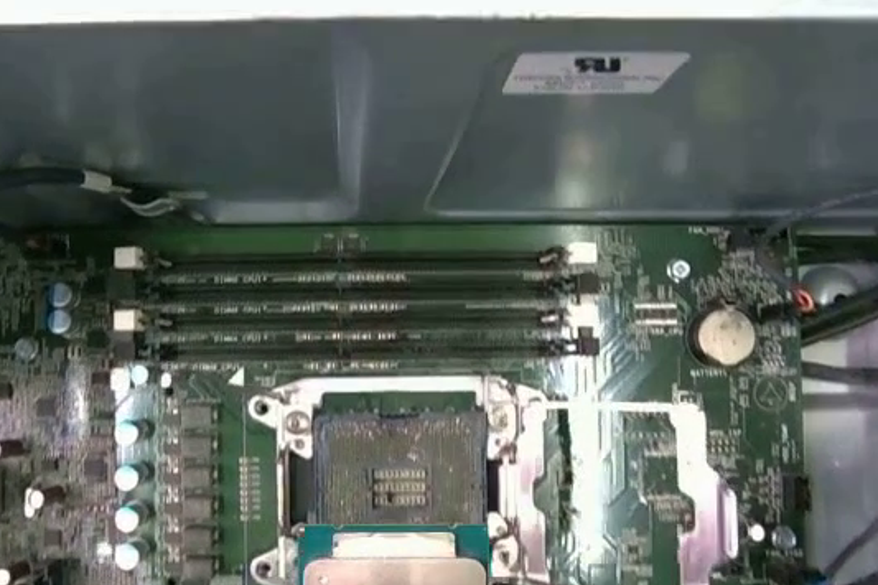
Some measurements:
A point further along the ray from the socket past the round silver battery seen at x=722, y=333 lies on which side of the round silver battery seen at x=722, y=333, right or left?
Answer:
Right
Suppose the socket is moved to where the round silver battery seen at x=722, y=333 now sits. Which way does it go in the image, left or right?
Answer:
Right
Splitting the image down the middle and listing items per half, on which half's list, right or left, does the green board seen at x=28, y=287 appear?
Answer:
Left
